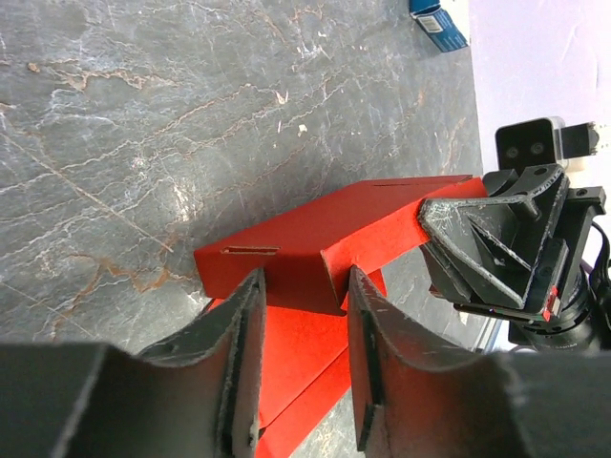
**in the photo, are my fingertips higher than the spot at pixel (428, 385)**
yes

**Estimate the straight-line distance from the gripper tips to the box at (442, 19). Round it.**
about 15in

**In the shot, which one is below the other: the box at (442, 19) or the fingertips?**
the fingertips

